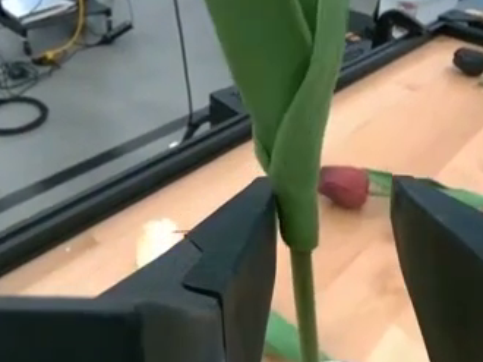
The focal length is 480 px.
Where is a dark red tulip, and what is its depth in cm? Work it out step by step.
Location: (343, 179)
Edges: (343, 166), (343, 207)
Span in the image = 207 − 166 = 41 px
True span ≈ 3.3 cm
Distance = focal length × true span / span in the image = 480 × 3.3 / 41 = 38.6 cm
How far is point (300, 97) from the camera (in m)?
0.10
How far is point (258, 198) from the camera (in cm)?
9.2
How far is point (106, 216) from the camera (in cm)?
35.8
